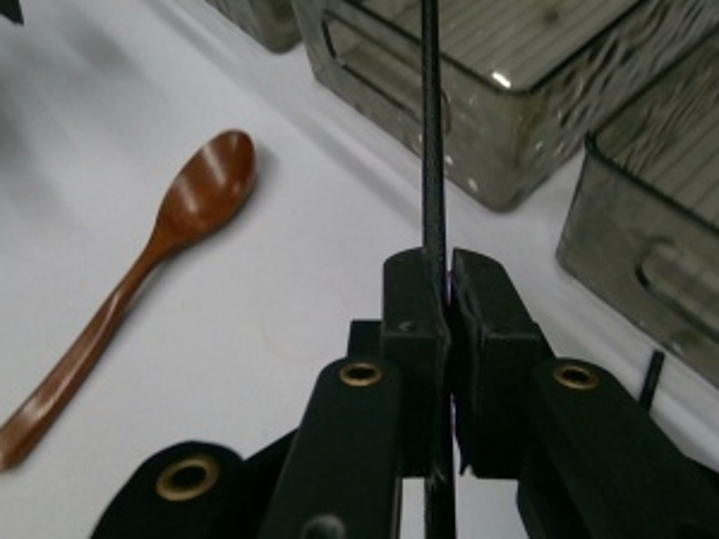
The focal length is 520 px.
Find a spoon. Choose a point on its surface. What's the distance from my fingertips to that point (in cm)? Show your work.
Where the fingertips would meet: pixel (426, 281), depth ~ 11.2 cm
Spoon: pixel (212, 185), depth ~ 25.8 cm
Ahead = object depth - fingertip depth = 25.8 - 11.2 = 14.6 cm
Right of the fingertips ~ -9.5 cm
Down from the fingertips ~ -3.9 cm
Straight-line distance = sqrt(ahead**2 + right**2 + down**2) = sqrt(14.6**2 + (-9.5)**2 + (-3.9)**2) = 17.8 cm
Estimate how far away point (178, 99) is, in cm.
31.7
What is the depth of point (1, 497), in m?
0.210
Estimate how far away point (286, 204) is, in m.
0.266
